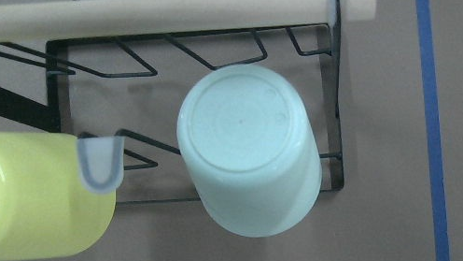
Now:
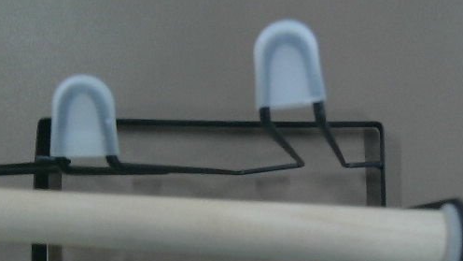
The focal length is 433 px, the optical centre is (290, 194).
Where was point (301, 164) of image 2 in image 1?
[266, 55]
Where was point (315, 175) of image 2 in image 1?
[279, 67]
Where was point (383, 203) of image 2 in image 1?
[335, 84]
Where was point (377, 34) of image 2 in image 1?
out of view
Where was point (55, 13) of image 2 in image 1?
out of view
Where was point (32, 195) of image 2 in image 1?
[62, 8]
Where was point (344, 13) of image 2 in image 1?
out of view
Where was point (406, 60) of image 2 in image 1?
out of view
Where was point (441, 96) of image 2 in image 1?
out of view
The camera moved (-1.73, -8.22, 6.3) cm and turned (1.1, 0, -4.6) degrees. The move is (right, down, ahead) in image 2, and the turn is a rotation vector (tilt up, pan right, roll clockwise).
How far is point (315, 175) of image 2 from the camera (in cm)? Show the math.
Same point in image 1: (279, 67)
Lens distortion: small
With the camera's turn undone = (279, 67) rotated by (-1.1, 0, 4.6) degrees = (289, 76)
Parallax in y = 76 - 175 = -99 px
Pixels from centre = 76 - 194 = -118 px
Depth = (focal length · move down - pixels from centre · move ahead) / parallax = (433 · (-8.22) - (-118) · 6.3) / (-99) = (-3559.26 - (-743.4)) / (-99) = -2815.86 / (-99) = 28.4 cm
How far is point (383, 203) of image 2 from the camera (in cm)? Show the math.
Same point in image 1: (335, 84)
Lens distortion: small
With the camera's turn undone = (335, 84) rotated by (-1.1, 0, 4.6) degrees = (343, 97)
Parallax in y = 97 - 203 = -106 px
Pixels from centre = 97 - 194 = -97 px
Depth = (focal length · move down - pixels from centre · move ahead) / parallax = (433 · (-8.22) - (-97) · 6.3) / (-106) = (-3559.26 - (-611.1)) / (-106) = -2948.16 / (-106) = 27.8 cm
